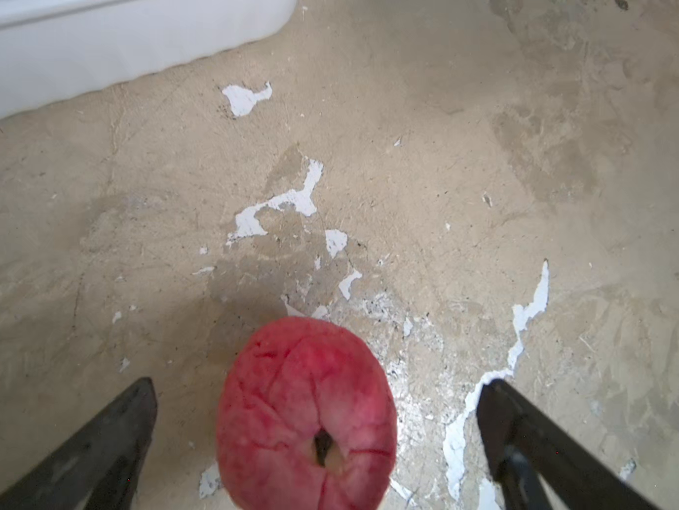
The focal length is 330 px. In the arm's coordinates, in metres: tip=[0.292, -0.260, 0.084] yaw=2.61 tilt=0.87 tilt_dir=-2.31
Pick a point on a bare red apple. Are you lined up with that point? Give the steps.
Bare red apple: pixel (307, 418)
Where the gripper would land if lowered vertically: (315, 396)
Offset right in the image ≈ -0.001 m
Offset up in the image ≈ -0.005 m
Image right, in the arm's axes = (cos(yaw), sin(yaw)) = (cos(2.61), sin(2.61)) = (-0.862, 0.507)
Image up, in the arm's axes = (-sin(yaw), cos(yaw)) = (-0.507, -0.862)
Move = offset right × image right + offset up × image up = -0.001 × (-0.862, 0.507) + (-0.005) × (-0.507, -0.862) = (0.003, 0.004) m
Target = tip + move = (0.292, -0.260) + (0.003, 0.004) = (0.295, -0.256) m
Length of the move = √(0.003² + 0.004²) = 0.005 m
Lined up (within 0.02 m)? 0.005 < 0.02, so yes
